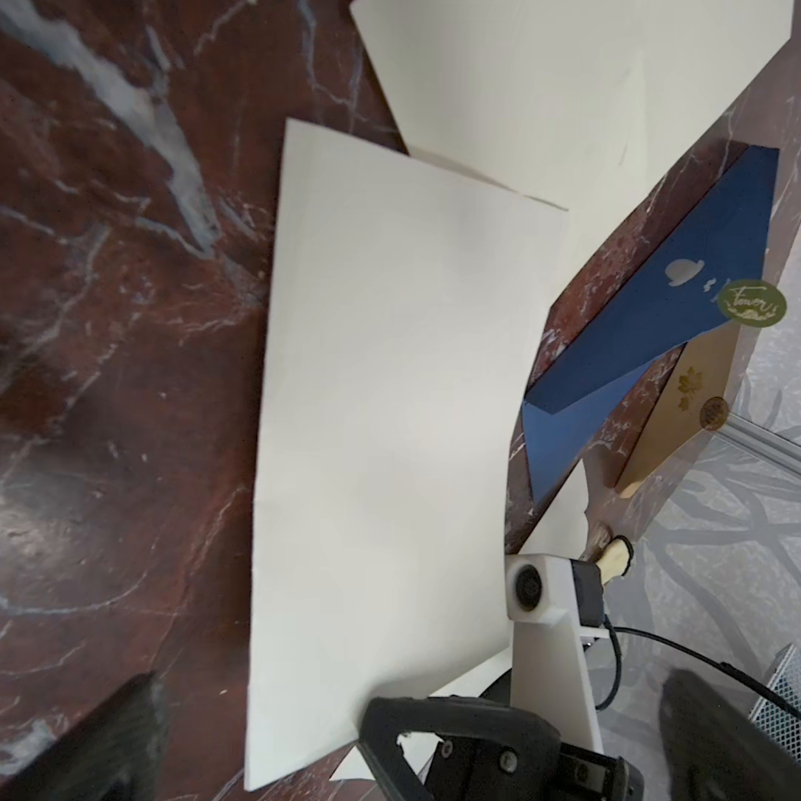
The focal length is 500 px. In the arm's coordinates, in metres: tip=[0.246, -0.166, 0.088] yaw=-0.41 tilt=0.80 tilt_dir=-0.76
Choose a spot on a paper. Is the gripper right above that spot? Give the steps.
Paper: at (407, 318)
Going straight down, the gripper lands at: (218, 472)
Error right in the image ≈ 0.068 m
Error up in the image ≈ 0.019 m
Image right, in the arm's axes = (cos(yaw), sin(yaw)) = (cos(-0.41), sin(-0.41)) = (0.917, -0.399)
Image up, in the arm's axes = (-sin(yaw), cos(yaw)) = (0.399, 0.917)
Move = error right × image right + error up × image up = 0.068 × (0.917, -0.399) + 0.019 × (0.399, 0.917) = (0.070, -0.010) m
New position = tip + move = (0.246, -0.166) + (0.070, -0.010) = (0.316, -0.176) m
Length of the move = √(0.070² + (-0.010)²) = 0.071 m
Lined up (within 0.02 m)? 0.071 ≥ 0.02, so no
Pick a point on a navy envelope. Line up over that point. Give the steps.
Navy envelope: at (662, 310)
Going straight down, the gripper lands at: (218, 472)
Error right in the image ≈ 0.222 m
Error up in the image ≈ -0.028 m (measured parallel to the ground, though from here the point appears above the landing spot)
Image right, in the arm's axes = (cos(yaw), sin(yaw)) = (cos(-0.41), sin(-0.41)) = (0.917, -0.399)
Image up, in the arm's axes = (-sin(yaw), cos(yaw)) = (0.399, 0.917)
Move = error right × image right + error up × image up = 0.222 × (0.917, -0.399) + (-0.028) × (0.399, 0.917) = (0.192, -0.114) m
New position = tip + move = (0.246, -0.166) + (0.192, -0.114) = (0.438, -0.280) m
Length of the move = √(0.192² + (-0.114)²) = 0.223 m
Lined up before moving (within 0.02 m)? 0.223 ≥ 0.02, so no
